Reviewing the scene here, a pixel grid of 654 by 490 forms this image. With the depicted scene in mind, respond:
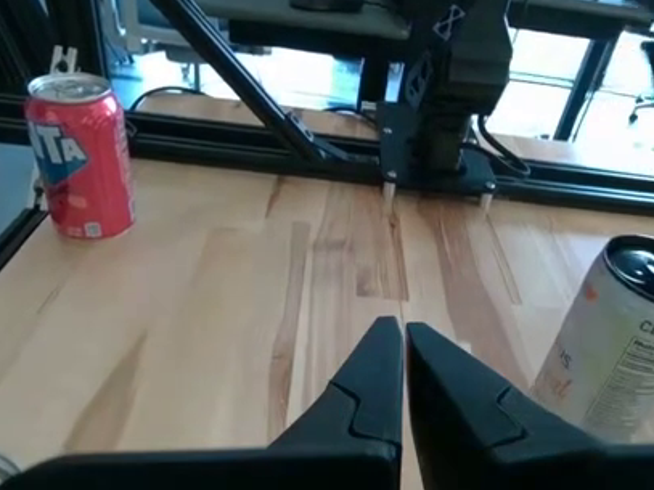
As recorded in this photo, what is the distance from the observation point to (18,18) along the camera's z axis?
8.628 feet

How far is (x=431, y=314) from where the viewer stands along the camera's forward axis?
1.369 ft

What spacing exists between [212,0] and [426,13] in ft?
1.21

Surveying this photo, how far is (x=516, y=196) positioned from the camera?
22.71 inches

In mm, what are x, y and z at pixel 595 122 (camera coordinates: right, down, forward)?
(1684, -767, 3144)

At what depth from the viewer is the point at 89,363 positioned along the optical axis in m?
0.35

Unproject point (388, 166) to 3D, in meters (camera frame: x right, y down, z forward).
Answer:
(0.067, -0.085, 0.559)

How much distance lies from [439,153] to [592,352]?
350mm

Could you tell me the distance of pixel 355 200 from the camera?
54.9 cm

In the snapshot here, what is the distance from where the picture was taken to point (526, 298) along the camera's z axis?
44.5 cm

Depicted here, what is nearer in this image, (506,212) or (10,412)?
(10,412)

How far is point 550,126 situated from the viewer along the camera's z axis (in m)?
2.78

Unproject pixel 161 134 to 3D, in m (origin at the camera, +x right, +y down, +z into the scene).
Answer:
(-0.187, -0.127, 0.611)

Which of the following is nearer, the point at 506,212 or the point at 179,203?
the point at 179,203

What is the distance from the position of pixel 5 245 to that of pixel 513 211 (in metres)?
0.48

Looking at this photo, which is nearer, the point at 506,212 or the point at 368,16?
the point at 506,212

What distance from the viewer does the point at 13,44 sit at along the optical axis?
104.43 inches

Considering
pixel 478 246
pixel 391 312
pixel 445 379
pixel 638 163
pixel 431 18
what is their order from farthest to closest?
pixel 431 18
pixel 638 163
pixel 478 246
pixel 391 312
pixel 445 379

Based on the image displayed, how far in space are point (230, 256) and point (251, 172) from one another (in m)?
0.15

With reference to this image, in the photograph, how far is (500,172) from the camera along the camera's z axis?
0.59 metres

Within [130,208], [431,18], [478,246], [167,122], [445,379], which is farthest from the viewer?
[431,18]

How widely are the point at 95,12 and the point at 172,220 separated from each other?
20.8 centimetres

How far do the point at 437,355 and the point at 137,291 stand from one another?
363 millimetres
